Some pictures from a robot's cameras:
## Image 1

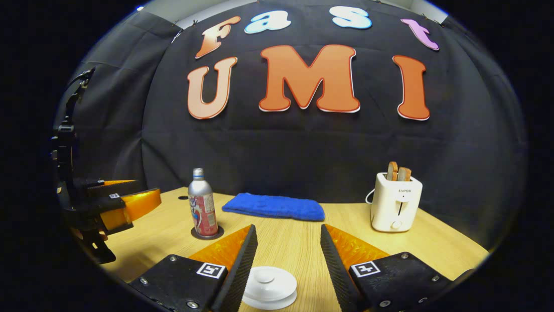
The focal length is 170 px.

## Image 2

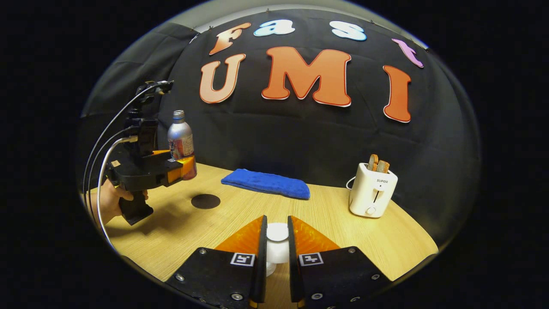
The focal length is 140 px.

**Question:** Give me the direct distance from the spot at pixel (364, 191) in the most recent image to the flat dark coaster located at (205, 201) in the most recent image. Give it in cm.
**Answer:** roughly 51.1 cm

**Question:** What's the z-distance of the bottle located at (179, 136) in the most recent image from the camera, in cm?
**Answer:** 24.5 cm.

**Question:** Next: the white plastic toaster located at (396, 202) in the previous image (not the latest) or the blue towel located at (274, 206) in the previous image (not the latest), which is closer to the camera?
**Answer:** The white plastic toaster, by the look of it.

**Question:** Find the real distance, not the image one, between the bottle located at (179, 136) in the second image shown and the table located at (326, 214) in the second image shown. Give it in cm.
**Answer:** About 47.9 cm.

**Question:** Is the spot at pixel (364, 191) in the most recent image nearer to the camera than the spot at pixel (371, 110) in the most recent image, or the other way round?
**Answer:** Pretty sure it's the spot at pixel (364, 191) in the most recent image.

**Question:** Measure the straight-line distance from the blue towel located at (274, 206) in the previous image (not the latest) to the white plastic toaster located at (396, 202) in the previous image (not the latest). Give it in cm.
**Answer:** I'd say 40.4 cm.

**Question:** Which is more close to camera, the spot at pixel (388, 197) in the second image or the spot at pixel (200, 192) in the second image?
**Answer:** That would be the spot at pixel (388, 197) in the second image.

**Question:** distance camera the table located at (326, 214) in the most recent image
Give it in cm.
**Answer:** 38.9 cm.

